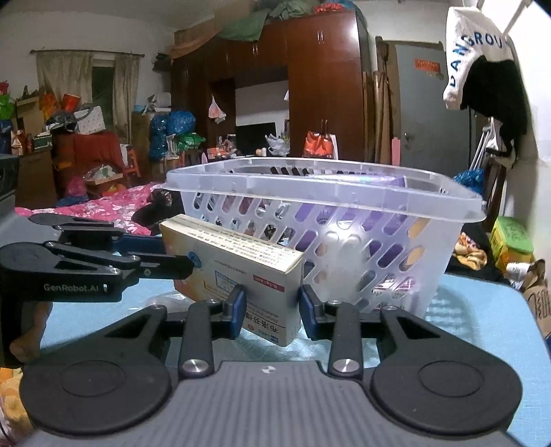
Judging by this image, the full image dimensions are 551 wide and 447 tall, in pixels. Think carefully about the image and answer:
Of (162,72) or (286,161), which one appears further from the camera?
(162,72)

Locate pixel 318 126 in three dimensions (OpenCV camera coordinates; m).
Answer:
(0.465, -1.022, 2.376)

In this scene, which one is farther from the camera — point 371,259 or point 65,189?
point 65,189

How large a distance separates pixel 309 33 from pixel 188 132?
6.244ft

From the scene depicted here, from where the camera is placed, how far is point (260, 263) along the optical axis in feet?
0.428

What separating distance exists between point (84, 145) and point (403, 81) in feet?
11.588

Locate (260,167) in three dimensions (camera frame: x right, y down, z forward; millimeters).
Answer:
(-17, -91, 372)

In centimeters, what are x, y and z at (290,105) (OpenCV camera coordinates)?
(19.1, -129.3, 245.5)

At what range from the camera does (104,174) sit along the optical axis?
2.445 meters

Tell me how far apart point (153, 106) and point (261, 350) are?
12.635 ft

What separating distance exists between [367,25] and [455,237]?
3280 millimetres

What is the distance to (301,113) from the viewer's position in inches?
95.40

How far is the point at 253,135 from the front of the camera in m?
3.045

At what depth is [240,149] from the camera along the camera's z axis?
3.164 metres

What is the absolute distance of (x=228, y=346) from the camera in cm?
19.5

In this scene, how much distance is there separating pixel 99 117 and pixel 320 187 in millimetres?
3427

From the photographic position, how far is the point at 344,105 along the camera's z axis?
2.174 m

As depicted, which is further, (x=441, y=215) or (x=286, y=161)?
(x=286, y=161)

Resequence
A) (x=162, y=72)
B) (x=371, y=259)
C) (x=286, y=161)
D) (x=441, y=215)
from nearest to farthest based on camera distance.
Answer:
(x=441, y=215) < (x=371, y=259) < (x=286, y=161) < (x=162, y=72)

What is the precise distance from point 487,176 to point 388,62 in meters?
1.799

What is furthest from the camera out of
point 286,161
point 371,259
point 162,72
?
point 162,72

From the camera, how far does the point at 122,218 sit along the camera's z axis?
123.2 centimetres

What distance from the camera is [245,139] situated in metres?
3.122
